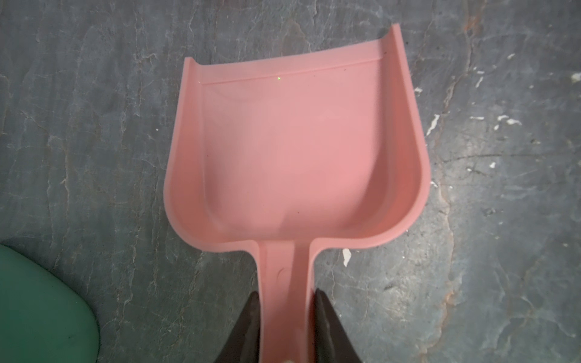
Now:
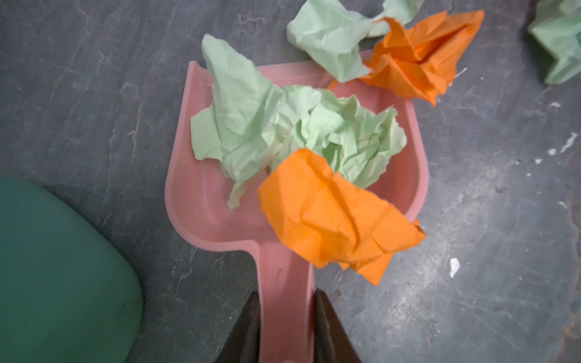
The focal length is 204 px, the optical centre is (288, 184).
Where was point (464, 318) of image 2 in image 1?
[360, 301]
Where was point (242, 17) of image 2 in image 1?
[137, 56]
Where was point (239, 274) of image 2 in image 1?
[171, 292]
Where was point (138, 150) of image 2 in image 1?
[72, 195]
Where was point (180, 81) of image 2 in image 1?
[95, 127]
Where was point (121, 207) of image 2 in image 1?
[67, 249]
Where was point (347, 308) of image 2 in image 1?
hidden
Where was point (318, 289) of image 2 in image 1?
on the gripper
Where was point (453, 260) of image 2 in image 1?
[345, 250]
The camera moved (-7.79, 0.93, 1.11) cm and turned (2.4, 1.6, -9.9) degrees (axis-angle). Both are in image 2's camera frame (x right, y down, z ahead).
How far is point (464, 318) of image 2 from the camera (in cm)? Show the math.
Same point in image 1: (360, 301)
Lens distortion: small, but non-square pixels can throw off triangulation
Depth by eye ≈ 12.6 cm
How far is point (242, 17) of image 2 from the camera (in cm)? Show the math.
Same point in image 1: (137, 56)
Lens distortion: small, but non-square pixels can throw off triangulation
Depth by eye ≈ 16.3 cm
